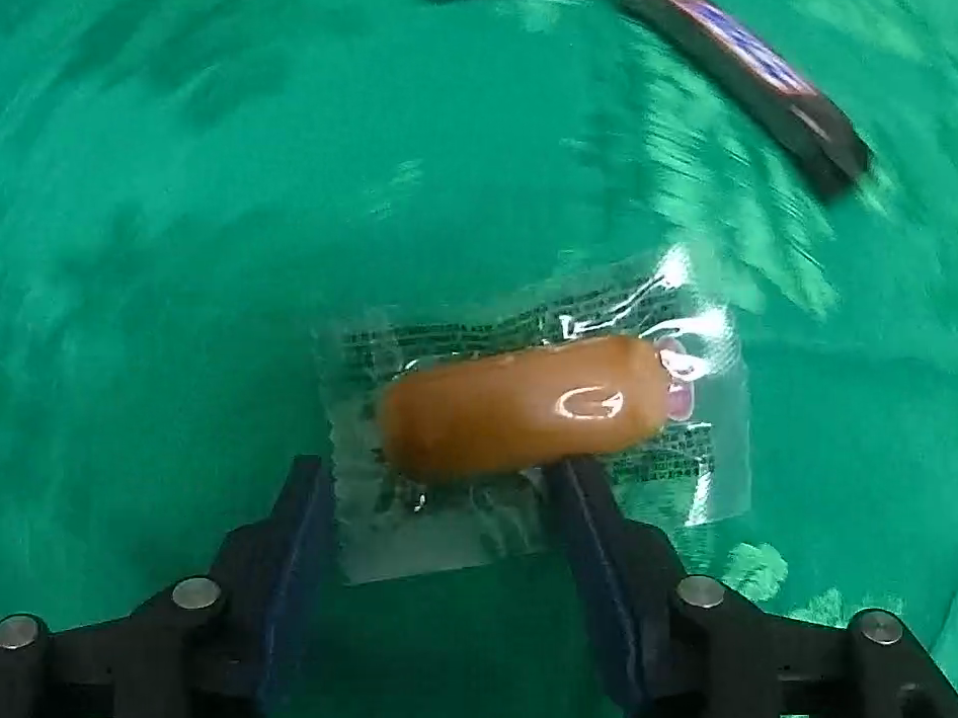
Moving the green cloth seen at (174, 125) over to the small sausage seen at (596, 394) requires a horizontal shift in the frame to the right.
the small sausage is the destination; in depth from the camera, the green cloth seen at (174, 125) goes closer
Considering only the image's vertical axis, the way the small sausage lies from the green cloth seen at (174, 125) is down.
